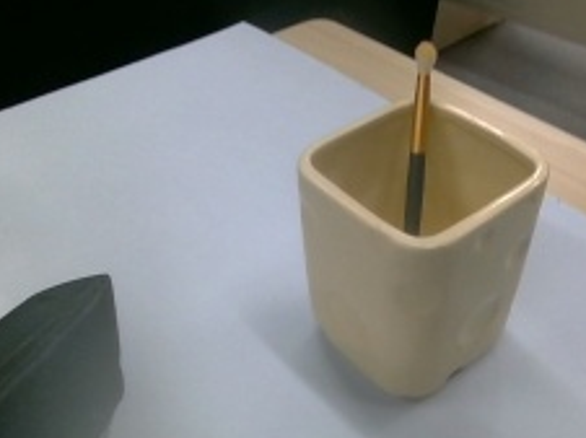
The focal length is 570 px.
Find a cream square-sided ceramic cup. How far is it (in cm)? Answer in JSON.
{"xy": [410, 294], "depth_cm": 21.4}
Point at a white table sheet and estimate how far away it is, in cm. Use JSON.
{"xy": [123, 180], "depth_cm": 41.3}
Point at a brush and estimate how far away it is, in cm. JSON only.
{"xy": [426, 50], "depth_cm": 25.0}
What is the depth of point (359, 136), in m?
0.25
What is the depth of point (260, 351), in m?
0.30
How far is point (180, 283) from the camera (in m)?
0.34
